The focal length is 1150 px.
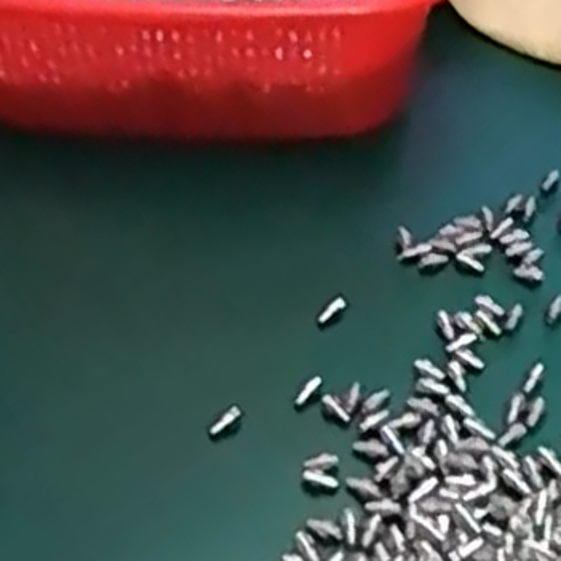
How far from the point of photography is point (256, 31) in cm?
36.6

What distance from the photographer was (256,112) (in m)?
0.405

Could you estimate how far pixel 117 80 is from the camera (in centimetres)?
40.1

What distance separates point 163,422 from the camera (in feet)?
1.580

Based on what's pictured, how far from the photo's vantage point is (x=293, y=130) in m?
0.413

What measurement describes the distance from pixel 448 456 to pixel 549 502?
1.20 inches

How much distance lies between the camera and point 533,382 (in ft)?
1.114

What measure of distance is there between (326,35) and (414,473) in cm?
14.4

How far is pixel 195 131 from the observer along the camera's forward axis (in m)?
0.415

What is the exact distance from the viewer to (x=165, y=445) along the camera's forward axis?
485 millimetres

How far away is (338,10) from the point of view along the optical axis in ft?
1.179

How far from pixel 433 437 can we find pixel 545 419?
0.034 m

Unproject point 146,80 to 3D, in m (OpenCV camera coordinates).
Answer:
(-0.046, -0.069, 0.397)

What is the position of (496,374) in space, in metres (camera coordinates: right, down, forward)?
(0.065, 0.028, 0.343)

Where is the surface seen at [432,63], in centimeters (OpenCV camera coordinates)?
(5.8, -8.4, 43.6)

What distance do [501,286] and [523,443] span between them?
2.55 inches

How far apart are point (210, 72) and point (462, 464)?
15.7cm
